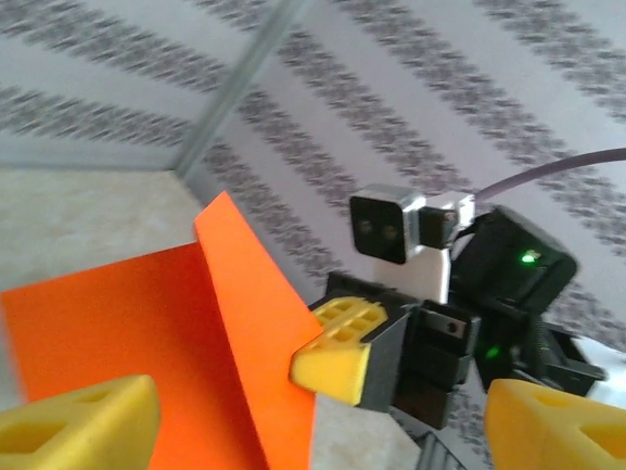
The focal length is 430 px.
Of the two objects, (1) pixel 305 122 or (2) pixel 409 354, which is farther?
(1) pixel 305 122

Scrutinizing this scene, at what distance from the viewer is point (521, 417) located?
78mm

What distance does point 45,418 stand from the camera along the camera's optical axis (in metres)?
0.072

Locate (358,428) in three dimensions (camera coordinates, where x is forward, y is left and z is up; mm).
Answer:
(660, -71, -303)

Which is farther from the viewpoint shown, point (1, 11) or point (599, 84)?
point (599, 84)

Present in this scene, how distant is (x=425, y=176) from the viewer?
730 mm

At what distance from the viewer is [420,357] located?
0.812ft

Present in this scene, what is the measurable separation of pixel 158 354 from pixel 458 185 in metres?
0.620

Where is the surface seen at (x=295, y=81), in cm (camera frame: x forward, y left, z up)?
(81.1, 3.3, 28.9)

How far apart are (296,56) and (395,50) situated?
18.8cm

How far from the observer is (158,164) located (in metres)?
0.856

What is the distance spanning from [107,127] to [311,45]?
1.272ft

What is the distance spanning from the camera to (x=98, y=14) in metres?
0.561

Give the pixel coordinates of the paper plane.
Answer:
(120, 327)

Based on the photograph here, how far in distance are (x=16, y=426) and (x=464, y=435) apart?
32.21 inches

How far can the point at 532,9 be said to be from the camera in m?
0.641

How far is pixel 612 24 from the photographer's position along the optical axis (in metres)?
0.605

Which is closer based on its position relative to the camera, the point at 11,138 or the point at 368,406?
the point at 368,406
